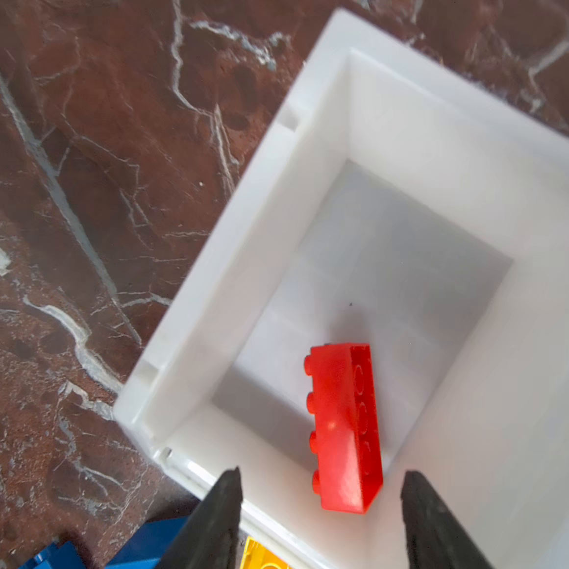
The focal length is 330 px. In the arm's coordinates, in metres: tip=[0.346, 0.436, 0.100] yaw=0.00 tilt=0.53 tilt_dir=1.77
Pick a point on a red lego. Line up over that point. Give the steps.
Red lego: pixel (345, 427)
Spot straight below the gripper: (326, 427)
Gap right in the picture ≈ 0.008 m
Gap up in the picture ≈ 0.000 m
Picture right, in the arm's axes = (cos(yaw), sin(yaw)) = (cos(0.00), sin(0.00)) = (1.000, 0.000)
Picture up, in the arm's axes = (-sin(yaw), cos(yaw)) = (0.000, 1.000)
Move = gap right * picture right + gap up * picture up = 0.008 * (1.000, 0.000) + 0.000 * (0.000, 1.000) = (0.008, 0.000) m
Goal = tip + move = (0.346, 0.436) + (0.008, 0.000) = (0.354, 0.436) m
Length of the move = sqrt(0.008^2 + 0.000^2) = 0.008 m
Lined up before moving (within 0.02 m)? 0.008 < 0.02, so yes
